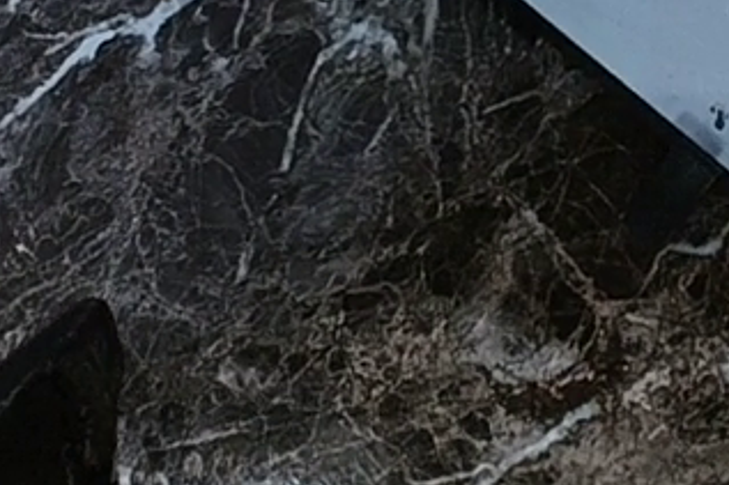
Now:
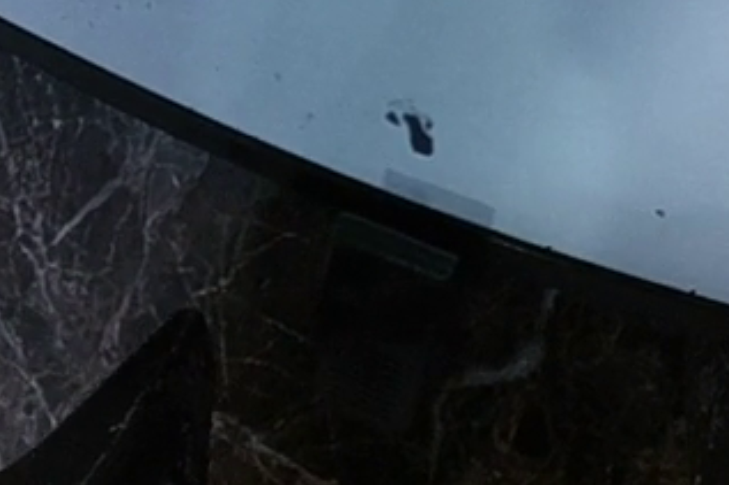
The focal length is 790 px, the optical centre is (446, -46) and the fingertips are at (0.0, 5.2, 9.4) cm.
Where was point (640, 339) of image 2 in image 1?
out of view
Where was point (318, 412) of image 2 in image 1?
[598, 240]
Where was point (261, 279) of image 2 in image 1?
[597, 164]
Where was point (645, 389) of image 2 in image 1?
out of view
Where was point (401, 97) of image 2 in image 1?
[721, 102]
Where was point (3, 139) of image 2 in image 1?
[469, 47]
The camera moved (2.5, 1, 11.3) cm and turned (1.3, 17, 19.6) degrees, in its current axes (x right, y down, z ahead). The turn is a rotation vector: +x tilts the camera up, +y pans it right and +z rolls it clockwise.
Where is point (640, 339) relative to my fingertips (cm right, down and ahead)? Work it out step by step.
Match in image 1: out of view, so can't triangulate
Depth ≈ 9.9 cm
Right of the camera ≈ 2.7 cm
Down from the camera ≈ 5.4 cm
From the fingertips = (right, down, depth) - fingertips = (2.7, 5.4, 9.9) - (0.0, 5.2, 9.4) = (2.7, 0.2, 0.5) cm
Would closing now pinch that exact spot? maybe
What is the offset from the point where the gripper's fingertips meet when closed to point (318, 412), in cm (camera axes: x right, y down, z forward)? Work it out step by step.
Match in image 1: (598, 240)
Lens distortion: too large to triangulate
Depth ≈ 10.1 cm
Right of the camera ≈ -1.9 cm
Down from the camera ≈ 6.7 cm
From the fingertips = (right, down, depth) - fingertips = (-1.9, 6.7, 10.1) - (0.0, 5.2, 9.4) = (-1.9, 1.5, 0.7) cm
Would closing now pinch that exact spot? maybe
